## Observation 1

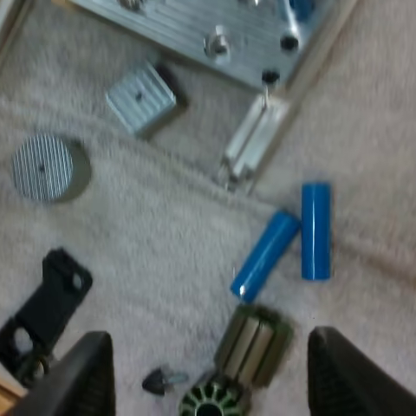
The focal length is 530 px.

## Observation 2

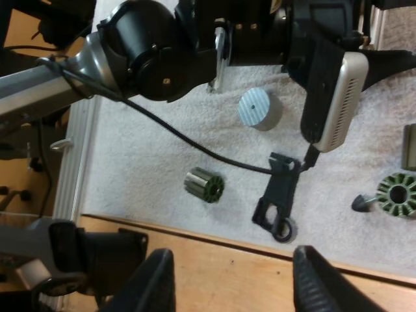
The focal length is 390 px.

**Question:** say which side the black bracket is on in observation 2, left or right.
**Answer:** right

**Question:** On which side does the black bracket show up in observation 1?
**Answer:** left

